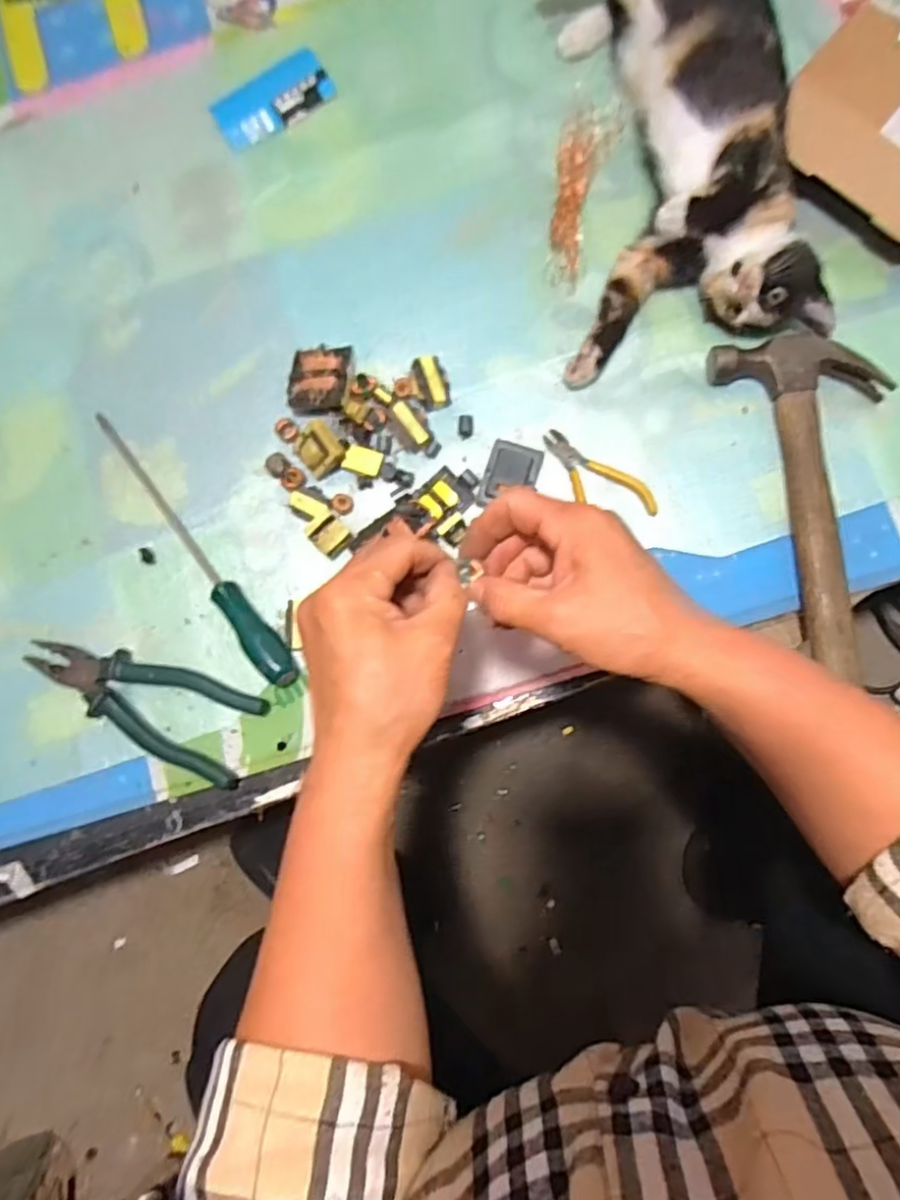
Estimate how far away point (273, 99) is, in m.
0.595
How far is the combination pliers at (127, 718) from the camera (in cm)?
52.7
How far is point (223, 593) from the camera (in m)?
0.535
